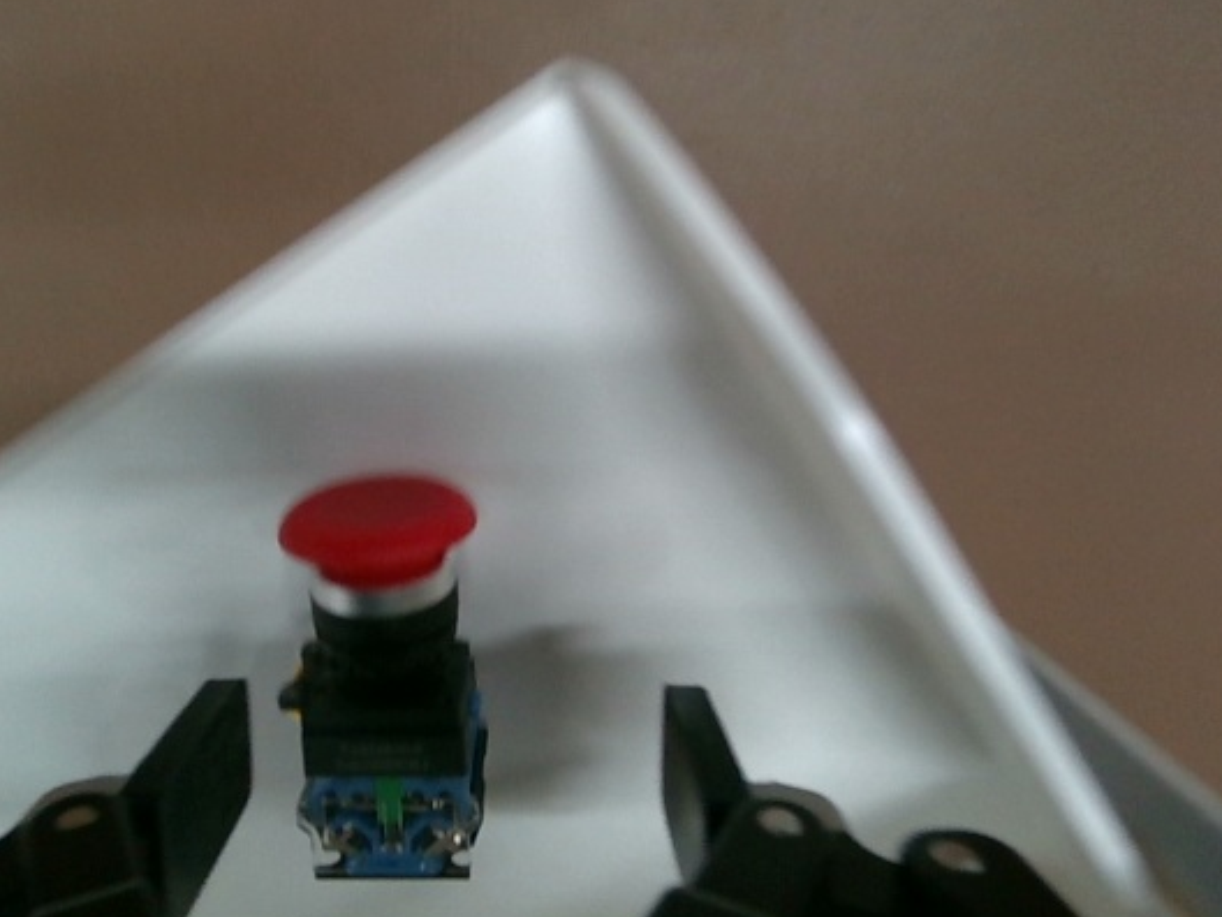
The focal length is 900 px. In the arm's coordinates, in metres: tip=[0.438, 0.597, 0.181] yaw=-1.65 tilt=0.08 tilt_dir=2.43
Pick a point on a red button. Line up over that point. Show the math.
Red button: pixel (380, 531)
Going straight down, the gripper lands at: (469, 685)
Error right in the image ~ -0.017 m
Error up in the image ~ 0.032 m
Image right, in the arm's axes = (cos(yaw), sin(yaw)) = (cos(-1.65), sin(-1.65)) = (-0.079, -0.997)
Image up, in the arm's axes = (-sin(yaw), cos(yaw)) = (0.997, -0.079)
Move = error right * image right + error up * image up = -0.017 * (-0.079, -0.997) + 0.032 * (0.997, -0.079) = (0.033, 0.014) m
Target = tip + move = (0.438, 0.597) + (0.033, 0.014) = (0.471, 0.611) m
Length of the move = sqrt(0.033**2 + 0.014**2) = 0.036 m
Lined up before the move (within 0.02 m)? 0.036 >= 0.02, so no
